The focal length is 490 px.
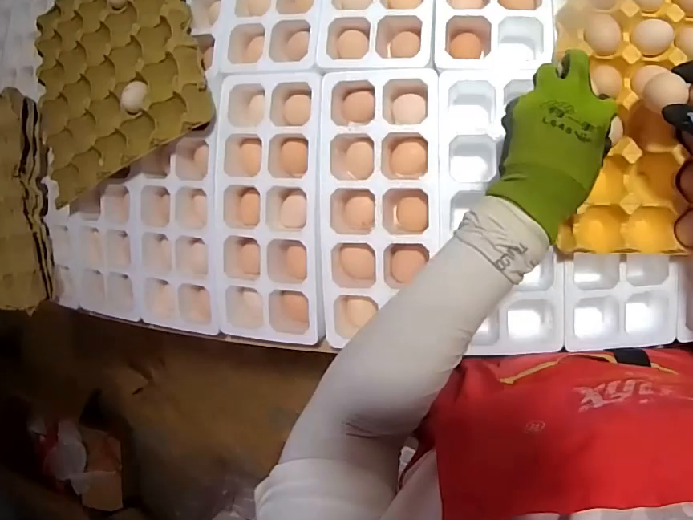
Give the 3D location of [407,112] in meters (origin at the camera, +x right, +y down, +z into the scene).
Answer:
(0.067, -0.167, 0.541)

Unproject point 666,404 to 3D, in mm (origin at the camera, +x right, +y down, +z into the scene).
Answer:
(177, 95, 237)

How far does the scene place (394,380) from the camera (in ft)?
1.031

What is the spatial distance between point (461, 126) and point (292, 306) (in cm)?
27.3

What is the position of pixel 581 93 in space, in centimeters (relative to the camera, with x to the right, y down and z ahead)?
(17.8, -12.7, 33.1)

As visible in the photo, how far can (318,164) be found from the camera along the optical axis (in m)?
0.514

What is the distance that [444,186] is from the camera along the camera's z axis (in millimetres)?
482

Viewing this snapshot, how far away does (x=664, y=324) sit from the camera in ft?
1.461

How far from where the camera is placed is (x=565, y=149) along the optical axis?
12.79 inches

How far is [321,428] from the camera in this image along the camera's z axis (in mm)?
306

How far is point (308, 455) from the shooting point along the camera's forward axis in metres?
0.299

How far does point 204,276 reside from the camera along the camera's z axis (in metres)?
0.578

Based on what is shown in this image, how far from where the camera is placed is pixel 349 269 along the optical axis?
0.585m
